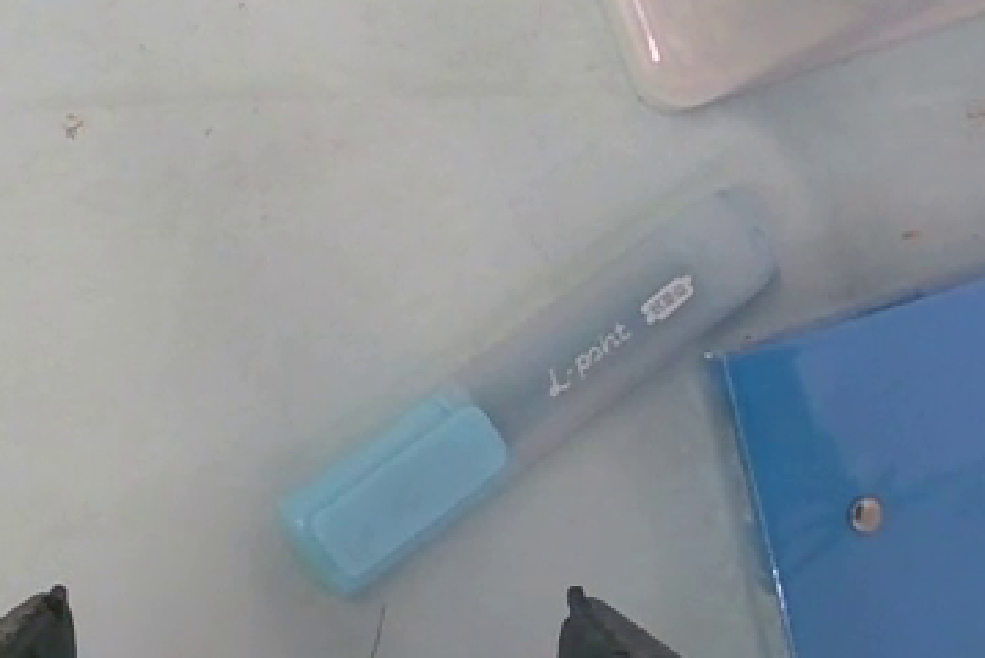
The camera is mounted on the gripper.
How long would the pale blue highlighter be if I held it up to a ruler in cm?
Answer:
12.3 centimeters
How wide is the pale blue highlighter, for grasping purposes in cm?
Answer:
2.3 centimeters
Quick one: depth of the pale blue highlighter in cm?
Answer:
24.5 centimeters
